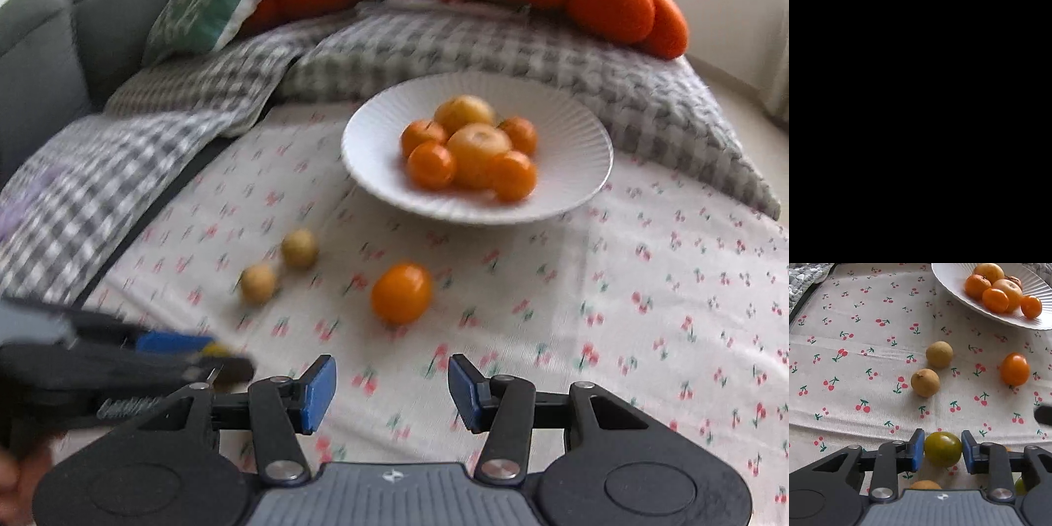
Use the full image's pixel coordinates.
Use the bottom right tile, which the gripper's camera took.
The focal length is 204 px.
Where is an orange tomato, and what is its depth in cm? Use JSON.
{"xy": [1014, 369], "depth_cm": 20.3}
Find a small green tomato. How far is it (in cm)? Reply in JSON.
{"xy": [943, 447], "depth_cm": 13.8}
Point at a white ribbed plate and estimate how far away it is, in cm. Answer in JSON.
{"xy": [948, 265], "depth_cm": 27.1}
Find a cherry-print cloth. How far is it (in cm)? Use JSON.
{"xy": [853, 353], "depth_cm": 20.1}
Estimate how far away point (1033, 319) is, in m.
0.25
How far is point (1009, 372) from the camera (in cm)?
20.4
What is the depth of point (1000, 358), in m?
0.24
